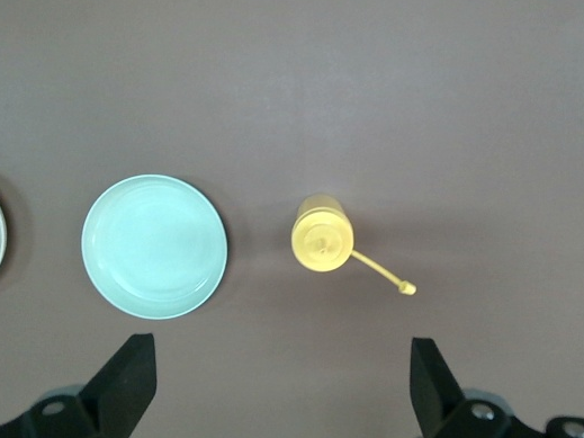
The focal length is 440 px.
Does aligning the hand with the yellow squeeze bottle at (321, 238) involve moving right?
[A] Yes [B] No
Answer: A
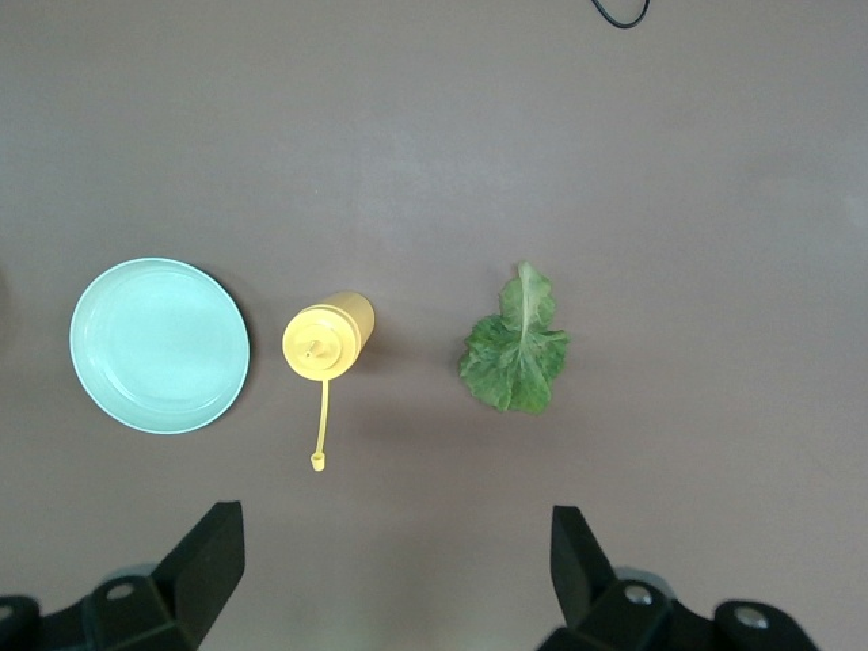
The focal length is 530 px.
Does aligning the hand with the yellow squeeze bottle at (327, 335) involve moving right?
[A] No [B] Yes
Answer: A
